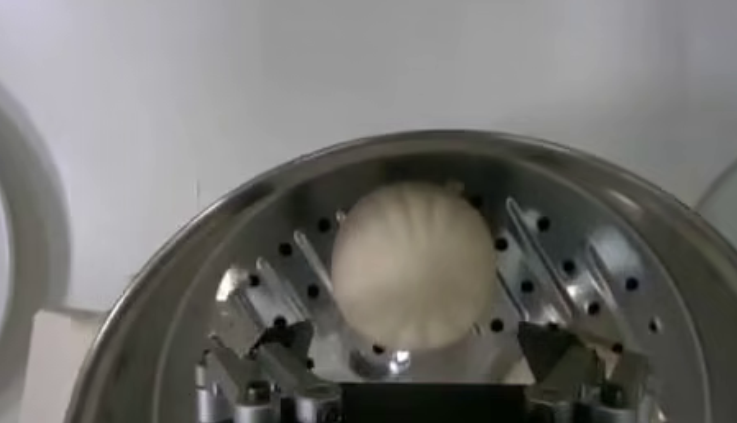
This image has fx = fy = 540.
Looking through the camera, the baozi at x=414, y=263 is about 219 millimetres away.
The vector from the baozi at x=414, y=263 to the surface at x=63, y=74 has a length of 335 millimetres.
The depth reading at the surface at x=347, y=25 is 399 millimetres.
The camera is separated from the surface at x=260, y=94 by 406 millimetres.
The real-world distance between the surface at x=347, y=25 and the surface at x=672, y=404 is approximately 320 millimetres.
